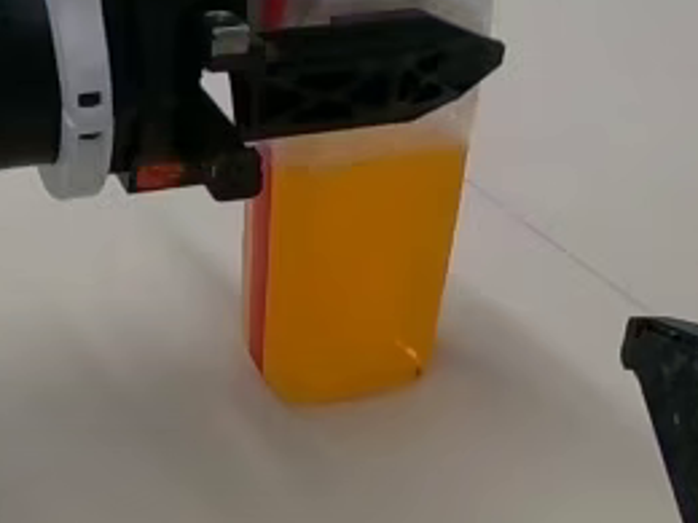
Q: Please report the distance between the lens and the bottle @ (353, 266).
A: Roughly 30.5 cm.
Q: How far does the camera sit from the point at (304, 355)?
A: Roughly 31.3 cm.
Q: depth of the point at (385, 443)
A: Roughly 30.5 cm.
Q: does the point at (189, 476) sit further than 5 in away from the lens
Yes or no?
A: Yes.
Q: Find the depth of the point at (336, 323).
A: Roughly 31.3 cm.
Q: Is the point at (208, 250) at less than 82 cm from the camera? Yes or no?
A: Yes.
